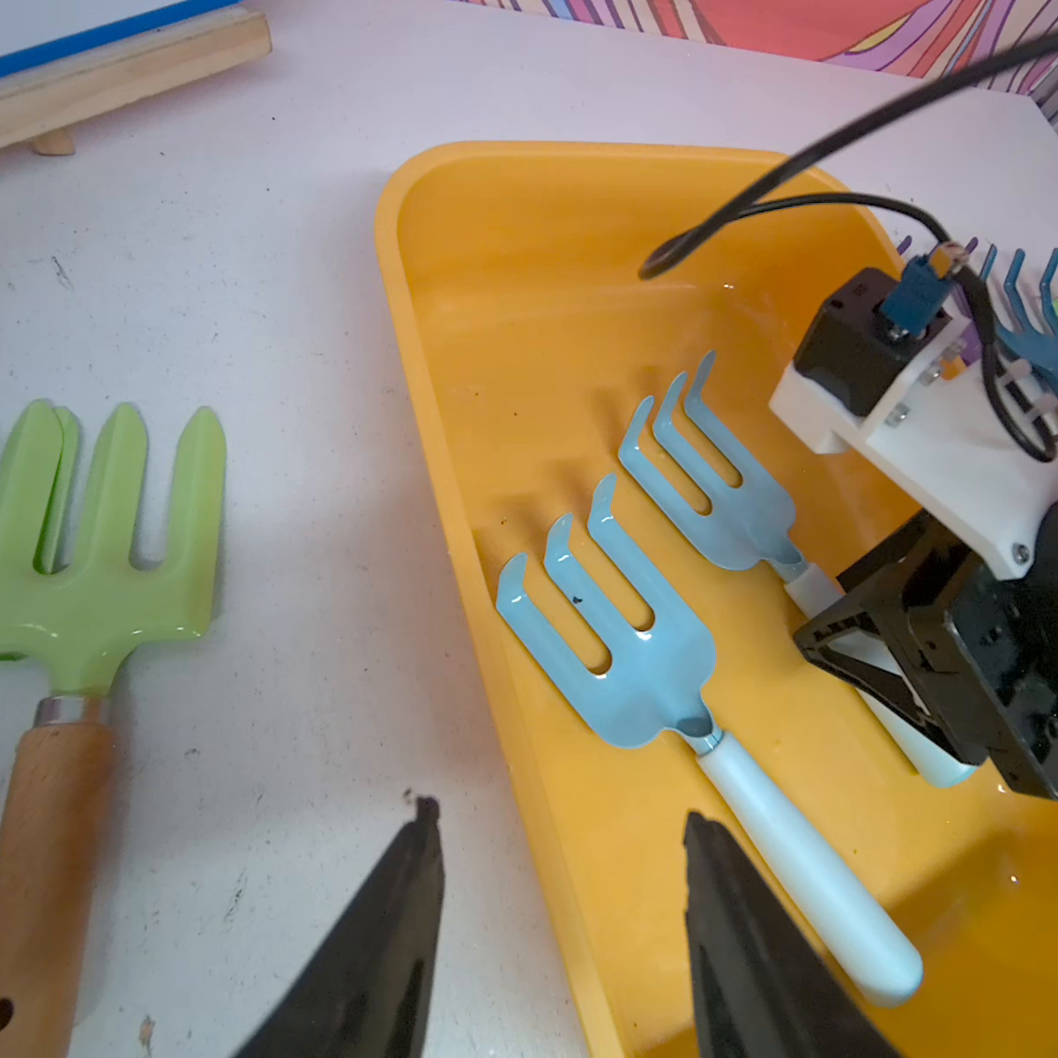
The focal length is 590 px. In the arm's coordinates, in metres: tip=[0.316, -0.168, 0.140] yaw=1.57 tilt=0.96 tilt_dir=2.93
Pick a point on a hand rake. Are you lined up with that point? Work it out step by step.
Hand rake: pixel (636, 703)
Spot straight below the gripper: (453, 844)
Offset right in the picture ≈ 0.068 m
Offset up in the picture ≈ 0.047 m
Picture right, in the arm's axes = (cos(yaw), sin(yaw)) = (cos(1.57), sin(1.57)) = (0.001, 1.000)
Picture up, in the arm's axes = (-sin(yaw), cos(yaw)) = (-1.000, 0.001)
Move = offset right × picture right + offset up × picture up = 0.068 × (0.001, 1.000) + 0.047 × (-1.000, 0.001) = (-0.047, 0.068) m
New position = tip + move = (0.316, -0.168) + (-0.047, 0.068) = (0.269, -0.100) m
Distance to move = √((-0.047)² + 0.068²) = 0.083 m
Lined up (within 0.02 m)? 0.083 ≥ 0.02, so no
